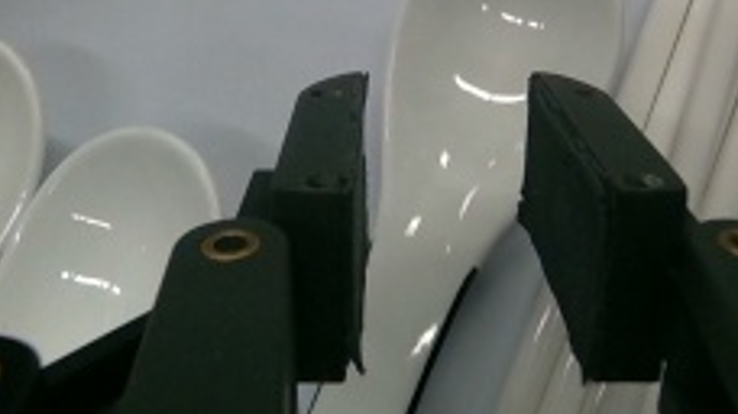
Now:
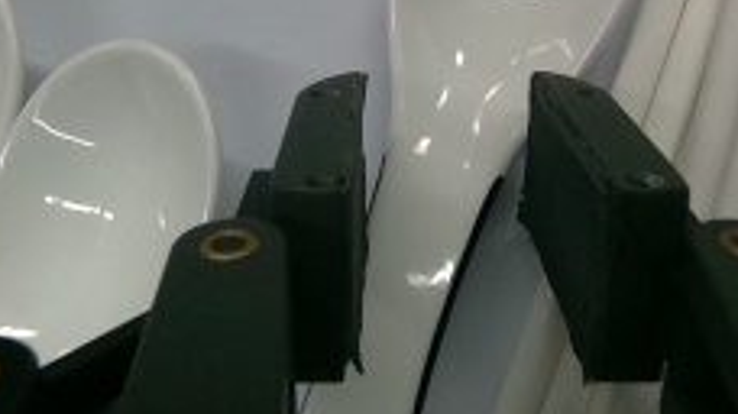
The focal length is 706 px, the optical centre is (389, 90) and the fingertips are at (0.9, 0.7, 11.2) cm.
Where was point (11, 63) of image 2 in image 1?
[34, 143]
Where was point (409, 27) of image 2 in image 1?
[402, 127]
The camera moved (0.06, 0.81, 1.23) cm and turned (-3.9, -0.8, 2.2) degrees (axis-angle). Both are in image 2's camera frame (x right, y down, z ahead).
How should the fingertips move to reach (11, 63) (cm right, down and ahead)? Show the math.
Match in image 1: (34, 143)
Lens distortion: small
Without the rotation = (34, 143) rotated by (3.9, 0.8, -2.2) degrees = (49, 108)
Disparity in y = 108 - 63 = 45 px
Pixels from centre = 108 - 90 = 18 px
Depth = (focal length · move down - pixels from centre · move ahead) / disparity = (706 · 0.81 - 18 · 1.23) / 45 = (571.86 - 22.14) / 45 = 549.72 / 45 = 12.2 cm
Right of the camera = (x - centre x) · depth / focal length = (11 - 389) · 12.2 / 706 = -6.5 cm
Down from the camera = (y - centre y) · depth / focal length = (63 - 90) · 12.2 / 706 = -0.5 cm
From the fingertips = (right, down, depth) - fingertips = (-6.5, -0.5, 12.2) - (0.9, 0.7, 11.2) = (-7.4, -1.2, 1.0) cm
Would the fingertips close on that exact spot? no
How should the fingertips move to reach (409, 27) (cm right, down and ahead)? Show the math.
Match in image 1: (402, 127)
Lens distortion: small
Without the rotation = (402, 127) rotated by (3.9, 0.8, -2.2) degrees = (412, 78)
Disparity in y = 78 - 27 = 51 px
Pixels from centre = 78 - 90 = -12 px
Depth = (focal length · move down - pixels from centre · move ahead) / disparity = (706 · 0.81 - (-12) · 1.23) / 51 = (571.86 - (-14.76)) / 51 = 586.62 / 51 = 11.5 cm
Right of the camera = (x - centre x) · depth / focal length = (409 - 389) · 11.5 / 706 = 0.3 cm
Down from the camera = (y - centre y) · depth / focal length = (27 - 90) · 11.5 / 706 = -1.0 cm
From the fingertips = (right, down, depth) - fingertips = (0.3, -1.0, 11.5) - (0.9, 0.7, 11.2) = (-0.6, -1.7, 0.3) cm
Would the fingertips close on that exact spot? maybe
